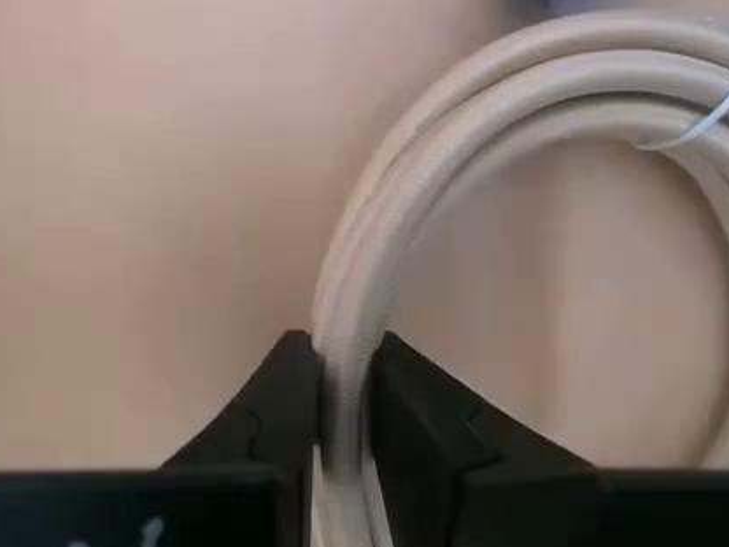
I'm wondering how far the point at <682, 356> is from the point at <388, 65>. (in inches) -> I get 3.6 in.
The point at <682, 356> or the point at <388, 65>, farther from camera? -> The point at <682, 356> lies farther out.
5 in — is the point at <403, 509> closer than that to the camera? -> yep
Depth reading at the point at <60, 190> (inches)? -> Maybe 4.0 in.
